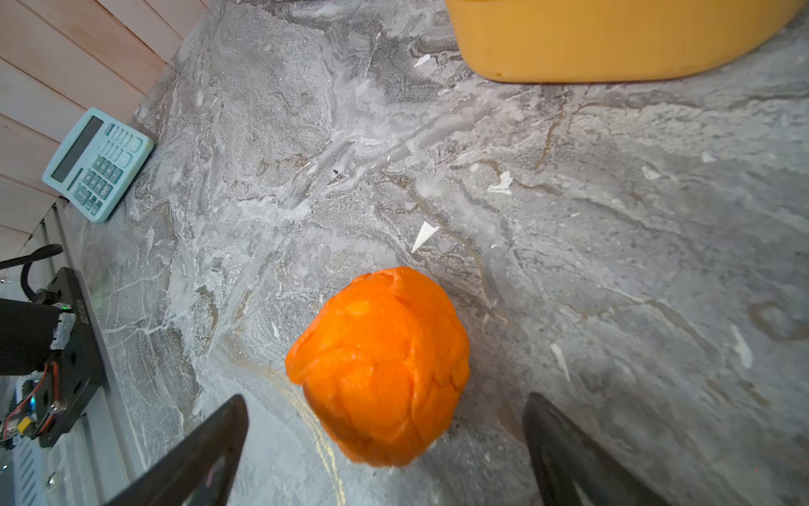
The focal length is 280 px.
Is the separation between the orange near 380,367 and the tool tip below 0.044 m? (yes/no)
Yes
